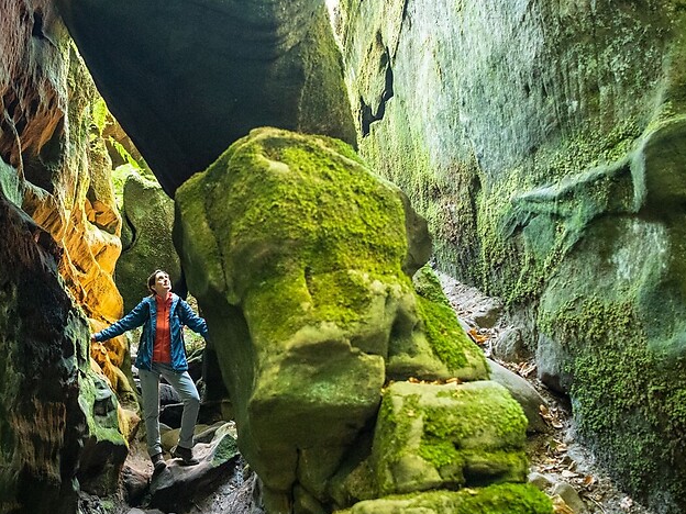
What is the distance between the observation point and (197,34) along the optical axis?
22.0 ft

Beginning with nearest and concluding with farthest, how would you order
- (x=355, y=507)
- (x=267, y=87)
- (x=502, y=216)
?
(x=355, y=507) < (x=267, y=87) < (x=502, y=216)

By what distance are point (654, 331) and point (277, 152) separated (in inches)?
135

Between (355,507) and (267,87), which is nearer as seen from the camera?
(355,507)

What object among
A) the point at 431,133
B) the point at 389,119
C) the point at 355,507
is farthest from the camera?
the point at 389,119

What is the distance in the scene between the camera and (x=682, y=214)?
5655 millimetres

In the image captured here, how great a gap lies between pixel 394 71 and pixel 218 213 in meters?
9.08

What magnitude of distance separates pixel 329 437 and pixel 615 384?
2699 millimetres

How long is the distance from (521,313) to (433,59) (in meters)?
5.08

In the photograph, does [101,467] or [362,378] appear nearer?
[362,378]

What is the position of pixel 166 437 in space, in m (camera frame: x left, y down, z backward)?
(3.26, 3.33, -11.77)

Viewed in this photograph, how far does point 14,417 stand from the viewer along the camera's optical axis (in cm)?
609

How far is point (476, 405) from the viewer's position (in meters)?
4.90

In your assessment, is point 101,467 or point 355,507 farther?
point 101,467

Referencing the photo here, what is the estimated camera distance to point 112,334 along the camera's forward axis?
8.28 meters

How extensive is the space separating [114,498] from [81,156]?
7452 mm

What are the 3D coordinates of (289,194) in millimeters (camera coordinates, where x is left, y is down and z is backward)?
(460, -522, -5455)

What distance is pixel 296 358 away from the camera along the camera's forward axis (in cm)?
475

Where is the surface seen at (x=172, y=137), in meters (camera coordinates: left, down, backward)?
(2.12, -1.48, -7.83)

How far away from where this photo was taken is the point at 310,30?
7275mm

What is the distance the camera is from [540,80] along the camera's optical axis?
293 inches

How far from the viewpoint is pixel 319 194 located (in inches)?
220

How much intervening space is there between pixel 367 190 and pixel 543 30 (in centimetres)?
290
